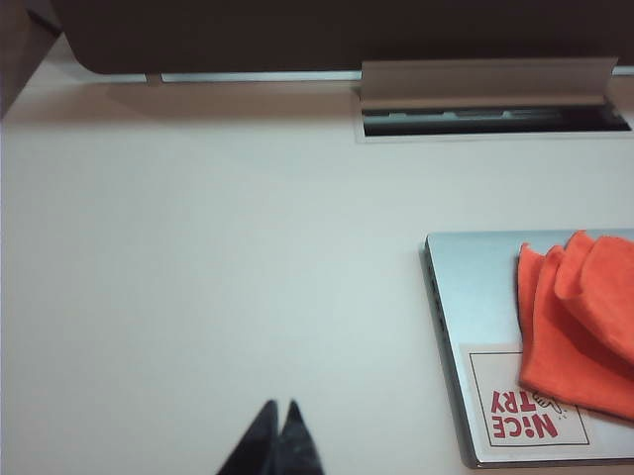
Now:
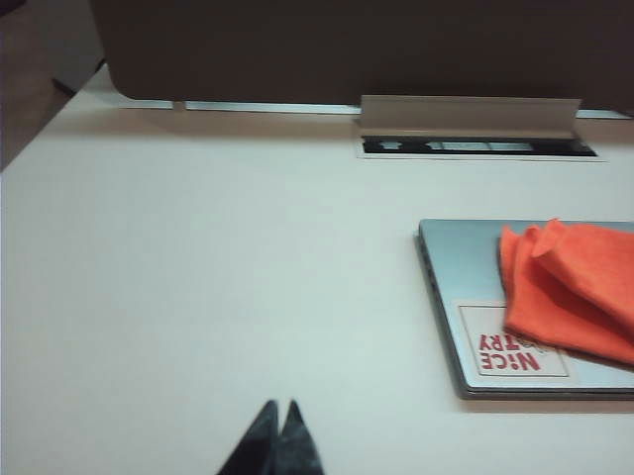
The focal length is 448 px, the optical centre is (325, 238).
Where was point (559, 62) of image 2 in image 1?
[593, 16]
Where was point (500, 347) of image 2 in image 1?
[515, 408]
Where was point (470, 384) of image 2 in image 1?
[479, 458]
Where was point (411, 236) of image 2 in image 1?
[418, 250]
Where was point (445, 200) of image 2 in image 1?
[456, 199]
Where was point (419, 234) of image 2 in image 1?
[426, 250]
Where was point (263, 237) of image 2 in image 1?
[252, 259]
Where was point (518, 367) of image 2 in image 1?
[534, 434]
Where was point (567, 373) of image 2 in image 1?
[588, 440]
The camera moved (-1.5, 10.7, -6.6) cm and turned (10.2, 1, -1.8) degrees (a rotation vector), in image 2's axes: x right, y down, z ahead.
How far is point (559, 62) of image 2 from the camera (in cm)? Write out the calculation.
Same point in image 1: (593, 16)
Lens distortion: small
Without the rotation = (593, 16) rotated by (-10.2, -1, 1.8) degrees = (571, 117)
Disparity in y = 117 - 62 = 55 px
Pixels from centre = 117 - 238 = -121 px
Depth = (focal length × move down - pixels from centre × move ahead) / disparity = (448 × 10.7 - (-121) × (-6.6)) / 55 = (4793.6 - 798.6) / 55 = 3995 / 55 = 72.6 cm
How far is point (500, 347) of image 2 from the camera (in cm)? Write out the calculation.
Same point in image 1: (515, 408)
Lens distortion: small
Without the rotation = (515, 408) rotated by (-10.2, -1, 1.8) degrees = (515, 512)
Disparity in y = 512 - 347 = 165 px
Pixels from centre = 512 - 238 = 274 px
Depth = (focal length × move down - pixels from centre × move ahead) / disparity = (448 × 10.7 - 274 × (-6.6)) / 165 = (4793.6 - (-1808.4)) / 165 = 6602 / 165 = 40.0 cm
